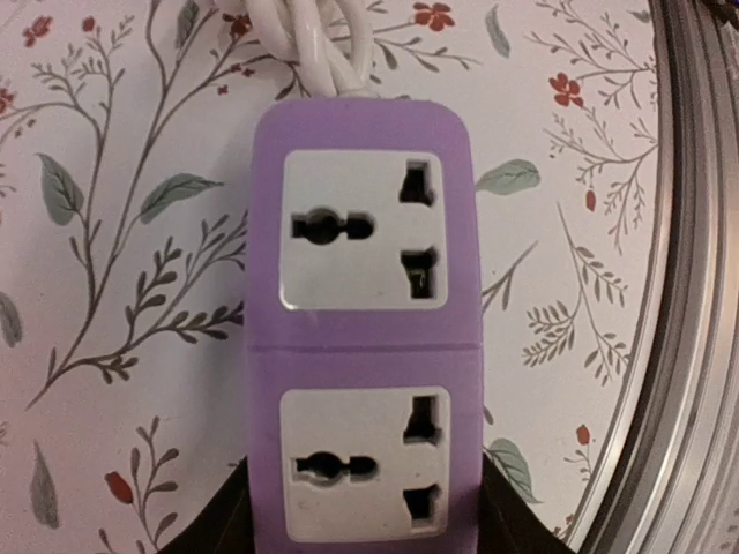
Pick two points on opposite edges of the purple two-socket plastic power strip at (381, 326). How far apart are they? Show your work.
Physical span ~ 4.9 cm
Opposite edges: (245, 326), (480, 326)
Apparent span = 480 - 245 = 235 px
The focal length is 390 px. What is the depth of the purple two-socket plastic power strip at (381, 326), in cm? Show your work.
Distance = focal length * physical span / apparent span = 390 * 4.9 / 235 = 8.1 cm
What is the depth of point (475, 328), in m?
0.081
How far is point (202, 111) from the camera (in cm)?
11.2
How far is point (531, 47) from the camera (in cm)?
14.0
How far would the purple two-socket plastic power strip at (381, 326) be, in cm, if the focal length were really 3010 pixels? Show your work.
Distance = focal length * physical span / apparent span = 3010 * 4.9 / 235 = 62.8 cm
